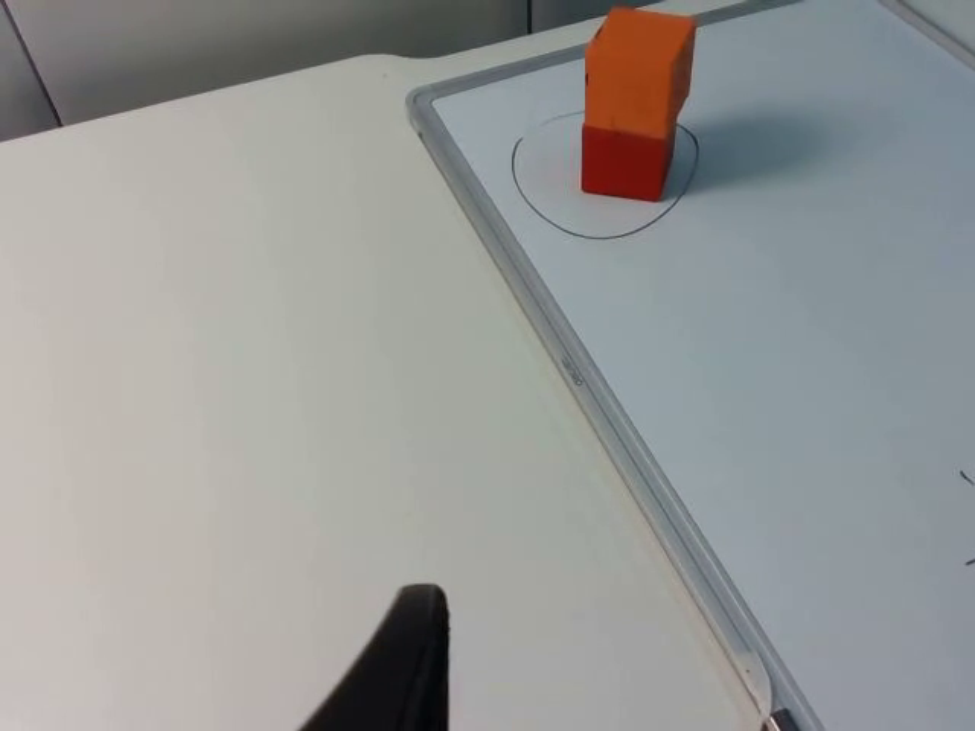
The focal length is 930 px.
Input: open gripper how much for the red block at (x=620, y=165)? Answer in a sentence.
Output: The estimated width of the red block at (x=620, y=165) is 5.2 centimetres.
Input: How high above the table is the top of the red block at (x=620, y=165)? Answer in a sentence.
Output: The top of the red block at (x=620, y=165) is 5.0 centimetres above the table.
